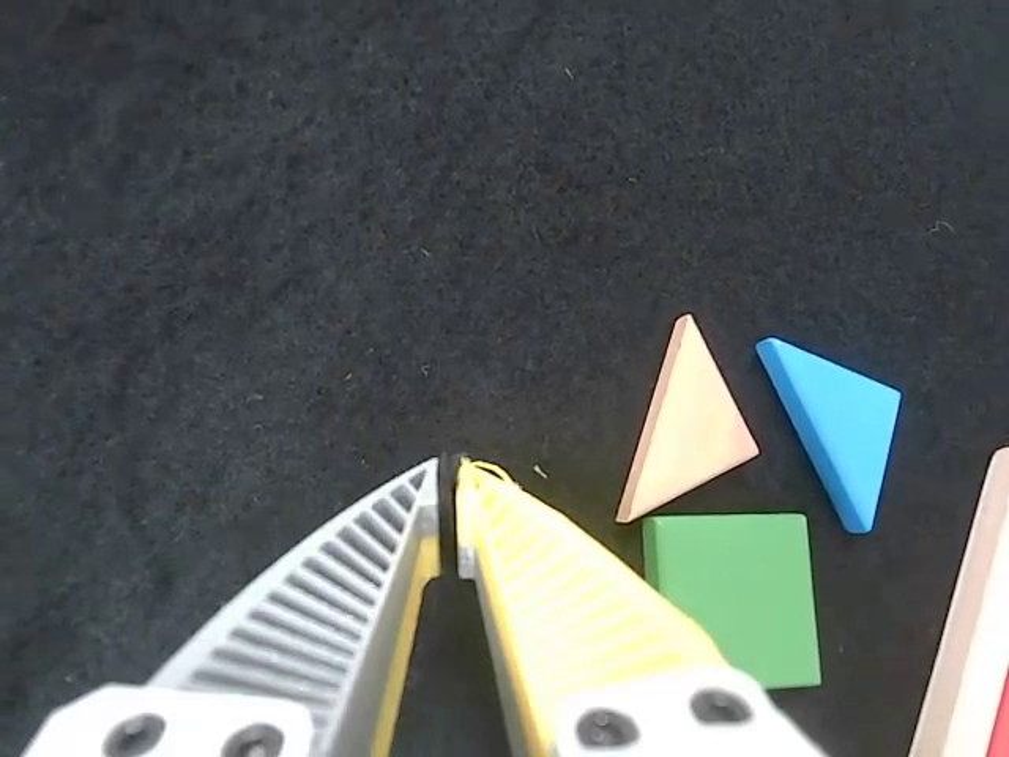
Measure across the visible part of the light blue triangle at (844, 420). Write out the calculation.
Real size ~ 2.5 cm
Edge pixels: (801, 443), (901, 392)
Apparent size = sqrt((901 - 801)**2 + (443 - 392)**2) = 112 px
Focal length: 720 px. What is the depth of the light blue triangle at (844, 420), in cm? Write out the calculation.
Distance from the camera = focal length * real size / apparent size = 720 * 2.5 / 112 = 16.1 cm
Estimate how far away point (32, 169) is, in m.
0.153
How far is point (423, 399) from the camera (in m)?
0.156
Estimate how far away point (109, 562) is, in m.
0.141
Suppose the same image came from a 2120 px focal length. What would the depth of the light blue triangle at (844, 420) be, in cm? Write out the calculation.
Distance from the camera = focal length * real size / apparent size = 2120 * 2.5 / 112 = 47.3 cm
